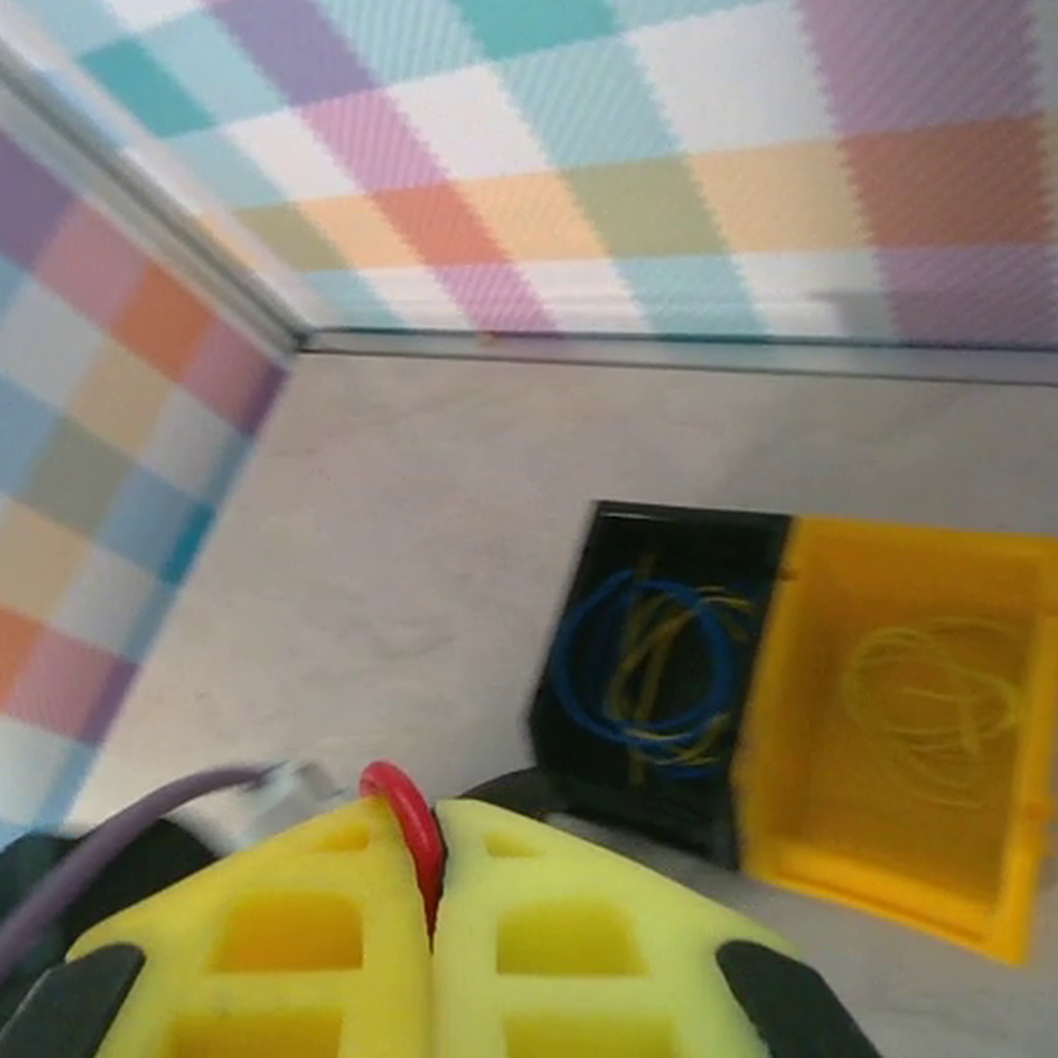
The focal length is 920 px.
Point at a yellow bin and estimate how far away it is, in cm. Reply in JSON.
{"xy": [890, 770], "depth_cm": 46.3}
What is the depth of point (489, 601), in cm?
67.1
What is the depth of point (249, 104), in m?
0.665
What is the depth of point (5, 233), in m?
0.778
